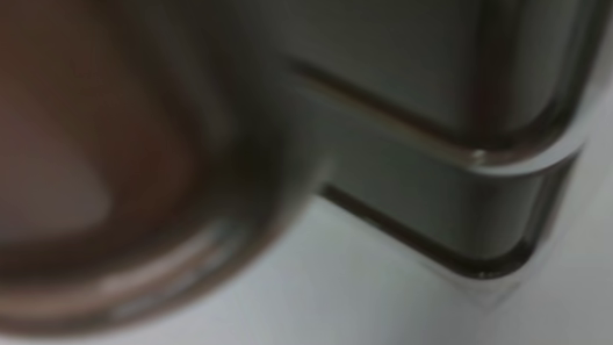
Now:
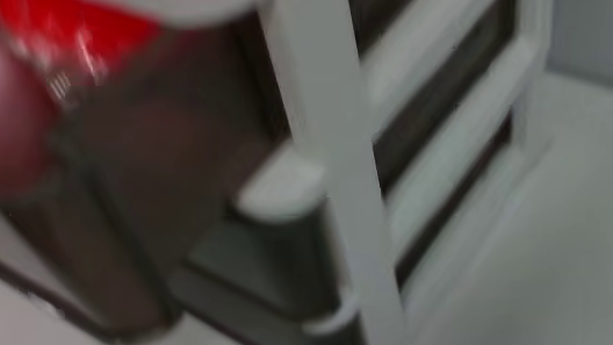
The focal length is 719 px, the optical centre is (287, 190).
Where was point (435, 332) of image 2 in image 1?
out of view
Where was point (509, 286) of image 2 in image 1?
out of view
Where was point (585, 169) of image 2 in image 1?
out of view
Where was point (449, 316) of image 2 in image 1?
out of view
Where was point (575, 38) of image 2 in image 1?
out of view
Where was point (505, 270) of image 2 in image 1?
out of view
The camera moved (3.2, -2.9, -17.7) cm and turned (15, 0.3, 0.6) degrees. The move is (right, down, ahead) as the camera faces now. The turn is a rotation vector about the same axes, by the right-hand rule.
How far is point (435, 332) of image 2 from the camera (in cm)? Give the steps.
Same point in image 1: out of view, so can't triangulate
Depth by eye ≈ 41.7 cm
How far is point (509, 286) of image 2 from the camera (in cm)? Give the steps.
Same point in image 1: out of view, so can't triangulate
Depth by eye ≈ 42.8 cm
